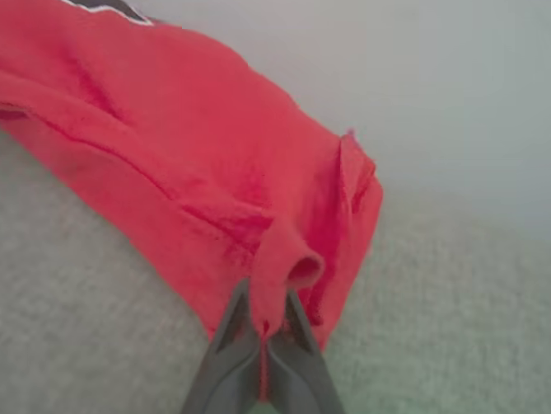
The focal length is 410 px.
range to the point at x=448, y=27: 0.232 metres
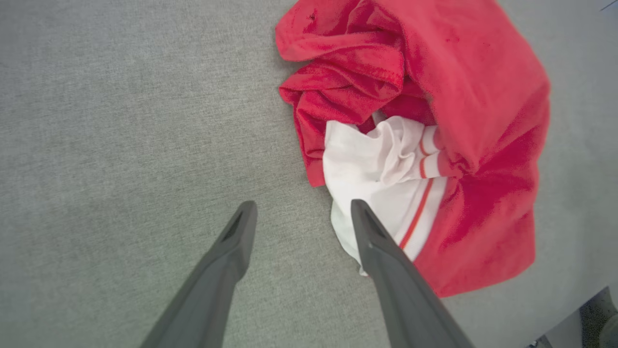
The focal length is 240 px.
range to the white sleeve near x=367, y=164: 0.153 metres
